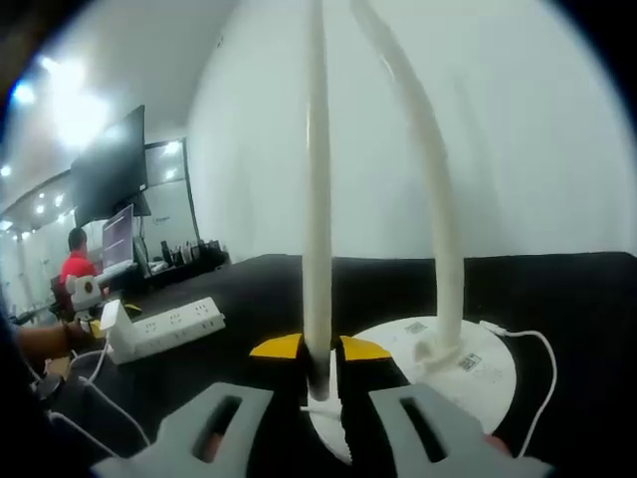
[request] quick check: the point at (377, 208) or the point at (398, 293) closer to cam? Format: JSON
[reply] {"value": "point at (398, 293)"}
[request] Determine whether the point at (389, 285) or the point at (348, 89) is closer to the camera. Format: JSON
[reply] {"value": "point at (389, 285)"}
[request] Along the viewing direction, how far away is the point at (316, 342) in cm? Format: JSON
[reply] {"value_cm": 9.1}
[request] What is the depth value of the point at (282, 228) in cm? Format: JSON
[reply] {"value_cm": 76.0}
